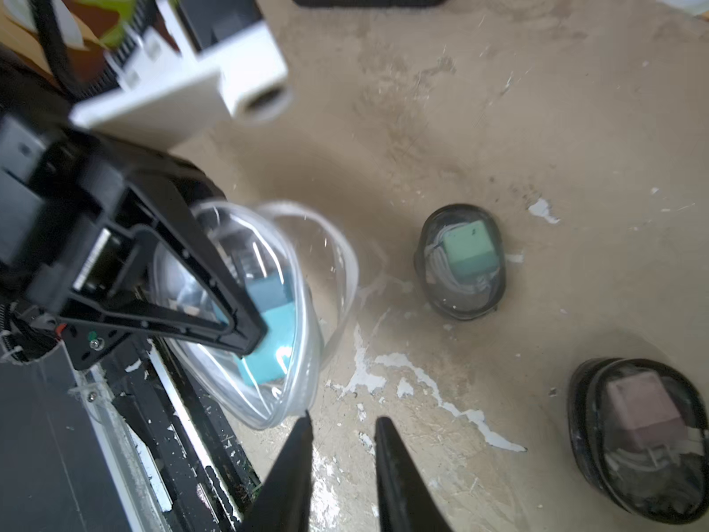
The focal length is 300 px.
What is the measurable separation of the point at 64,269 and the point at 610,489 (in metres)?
0.349

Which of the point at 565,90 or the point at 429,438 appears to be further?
the point at 565,90

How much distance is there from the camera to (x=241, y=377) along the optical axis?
14.4 centimetres

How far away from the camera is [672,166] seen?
32.7cm

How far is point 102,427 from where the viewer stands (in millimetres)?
296

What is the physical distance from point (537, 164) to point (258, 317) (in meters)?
0.348

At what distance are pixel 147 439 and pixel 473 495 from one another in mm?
310

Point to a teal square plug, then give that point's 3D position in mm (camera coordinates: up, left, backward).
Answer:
(273,350), at (-37, 38, -138)

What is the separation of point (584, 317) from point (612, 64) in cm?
30.4

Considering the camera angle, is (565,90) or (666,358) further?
(565,90)

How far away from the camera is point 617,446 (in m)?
0.228

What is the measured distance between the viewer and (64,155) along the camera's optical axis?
99 mm

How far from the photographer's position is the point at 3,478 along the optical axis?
0.953 feet

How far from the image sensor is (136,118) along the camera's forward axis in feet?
0.395

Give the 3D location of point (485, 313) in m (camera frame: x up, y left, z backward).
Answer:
(-0.041, -0.120, -0.281)

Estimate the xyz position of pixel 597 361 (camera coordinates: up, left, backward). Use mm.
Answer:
(-76, -208, -266)

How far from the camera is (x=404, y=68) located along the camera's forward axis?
1.347 ft

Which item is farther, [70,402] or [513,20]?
[513,20]

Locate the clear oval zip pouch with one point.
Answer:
[286, 396]
